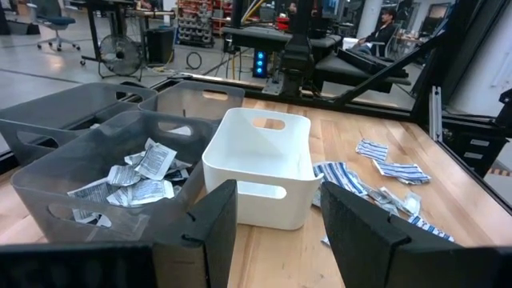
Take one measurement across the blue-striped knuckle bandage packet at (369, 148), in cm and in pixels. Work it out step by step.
Physical size ≈ 5.9 cm
Endpoints: (358, 145), (386, 154)
Apparent size = √((386 - 358)² + (154 - 145)²) = 29 px
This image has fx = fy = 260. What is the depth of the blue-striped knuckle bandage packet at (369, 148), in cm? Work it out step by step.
Distance from the camera = focal length × physical size / apparent size = 260 × 5.9 / 29 = 52.9 cm
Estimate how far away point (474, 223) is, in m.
0.367
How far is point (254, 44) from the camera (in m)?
1.105
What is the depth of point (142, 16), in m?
3.419
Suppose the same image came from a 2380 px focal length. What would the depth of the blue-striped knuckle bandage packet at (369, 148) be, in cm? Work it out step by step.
Distance from the camera = focal length × physical size / apparent size = 2380 × 5.9 / 29 = 484.2 cm
